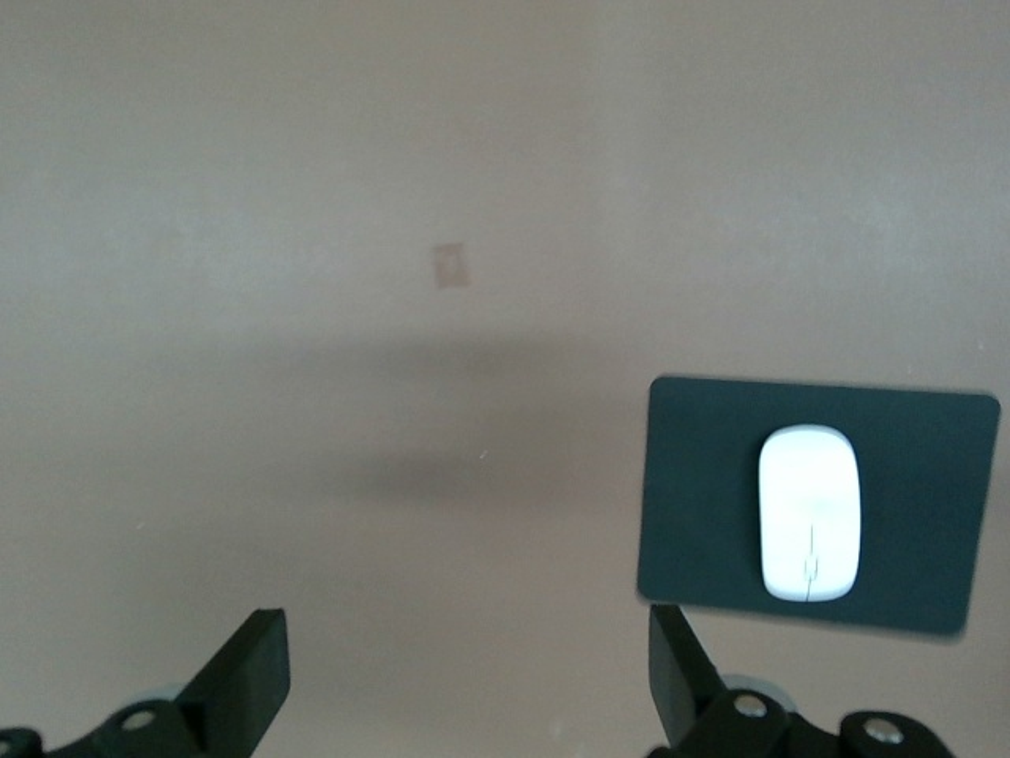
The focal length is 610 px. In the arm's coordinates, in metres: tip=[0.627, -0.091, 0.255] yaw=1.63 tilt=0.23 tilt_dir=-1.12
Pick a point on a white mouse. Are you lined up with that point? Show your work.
White mouse: pixel (808, 472)
Where the gripper would land: (575, 410)
Gap right in the picture ≈ 0.148 m
Gap up in the picture ≈ -0.035 m
Picture right, in the arm's axes = (cos(yaw), sin(yaw)) = (cos(1.63), sin(1.63)) = (-0.059, 0.998)
Picture up, in the arm's axes = (-sin(yaw), cos(yaw)) = (-0.998, -0.059)
Move = gap right · picture right + gap up · picture up = 0.148 · (-0.059, 0.998) + (-0.035) · (-0.998, -0.059) = (0.026, 0.150) m
New position = tip + move = (0.627, -0.091) + (0.026, 0.150) = (0.653, 0.059) m
Length of the move = √(0.026² + 0.150²) = 0.152 m
Lined up (within 0.02 m)? 0.152 ≥ 0.02, so no
